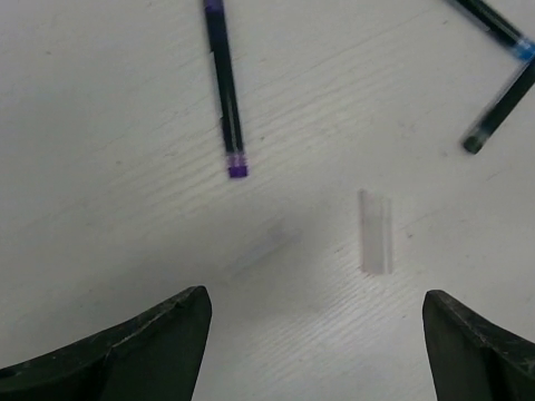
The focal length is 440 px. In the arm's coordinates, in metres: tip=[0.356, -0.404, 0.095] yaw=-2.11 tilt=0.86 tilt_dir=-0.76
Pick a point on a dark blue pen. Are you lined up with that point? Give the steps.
Dark blue pen: at (233, 142)
Going straight down, the gripper lands at: (285, 274)
Offset right in the picture ≈ -0.025 m
Offset up in the picture ≈ 0.064 m
Picture right, in the arm's axes = (cos(yaw), sin(yaw)) = (cos(-2.11), sin(-2.11)) = (-0.513, -0.858)
Picture up, in the arm's axes = (-sin(yaw), cos(yaw)) = (0.858, -0.513)
Move = offset right × picture right + offset up × picture up = -0.025 × (-0.513, -0.858) + 0.064 × (0.858, -0.513) = (0.068, -0.011) m
Target = tip + move = (0.356, -0.404) + (0.068, -0.011) = (0.424, -0.415) m
Length of the move = √(0.068² + (-0.011)²) = 0.069 m
Lined up (within 0.02 m)? 0.069 ≥ 0.02, so no
